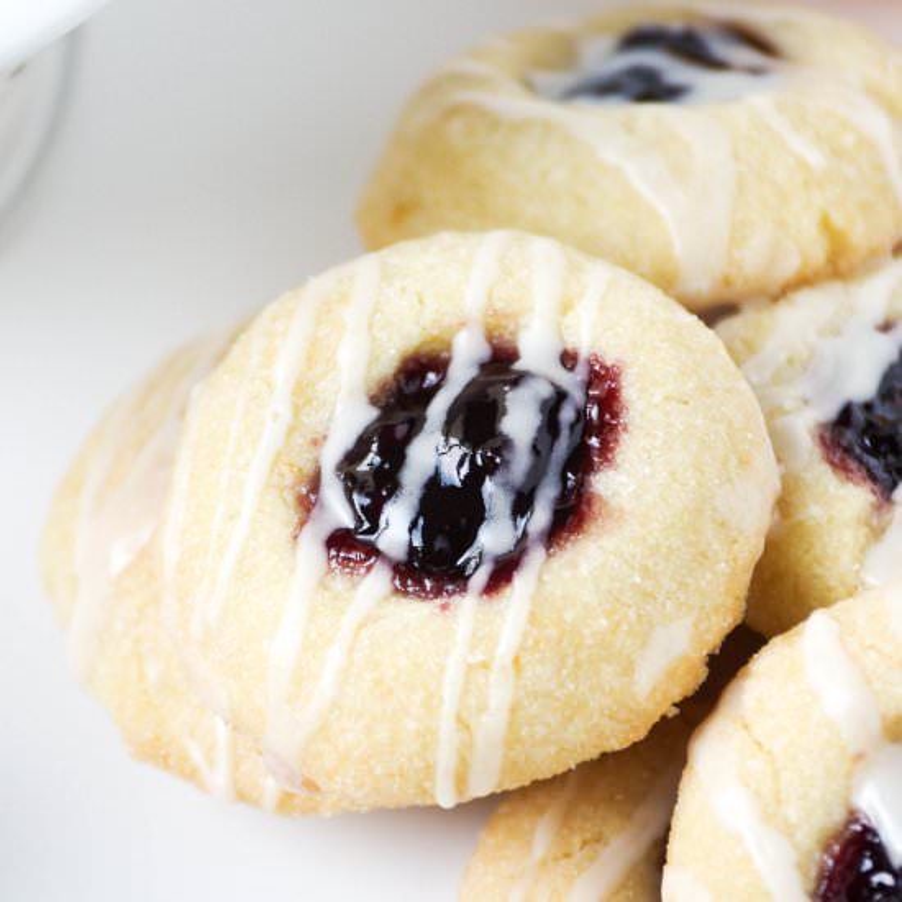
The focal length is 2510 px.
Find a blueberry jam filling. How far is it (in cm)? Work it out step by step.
Pixel: (474, 469)
Opposite edges: (330, 555), (619, 384)
Size in pixels = sqrt((619 - 330)^2 + (555 - 384)^2) = 336 px
Real size ≈ 2.5 cm
Distance = focal length * real size / size in pixels = 2510 * 2.5 / 336 = 18.7 cm
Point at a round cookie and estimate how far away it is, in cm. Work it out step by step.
Pixel: (463, 519)
Opposite edges: (192, 661), (738, 376)
Size in pixels = sqrt((738 - 192)^2 + (661 - 376)^2) = 616 px
Real size ≈ 4.6 cm
Distance = focal length * real size / size in pixels = 2510 * 4.6 / 616 = 18.7 cm
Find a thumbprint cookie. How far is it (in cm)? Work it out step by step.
Pixel: (132, 591)
Opposite edges: (112, 407), (184, 778)
Size in pixels = sqrt((184 - 112)^2 + (778 - 407)^2) = 378 px
Real size ≈ 3.2 cm
Distance = focal length * real size / size in pixels = 2510 * 3.2 / 378 = 21.2 cm
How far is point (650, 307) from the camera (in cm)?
19.3
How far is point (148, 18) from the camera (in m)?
0.256
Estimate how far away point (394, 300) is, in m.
0.197
